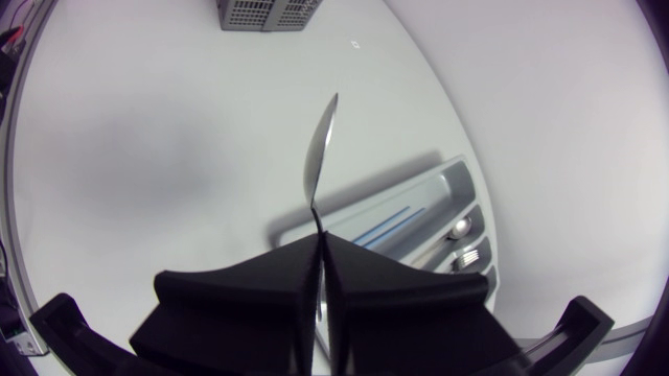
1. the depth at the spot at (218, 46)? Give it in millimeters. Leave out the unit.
273
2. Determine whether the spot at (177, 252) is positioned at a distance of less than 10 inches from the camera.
yes
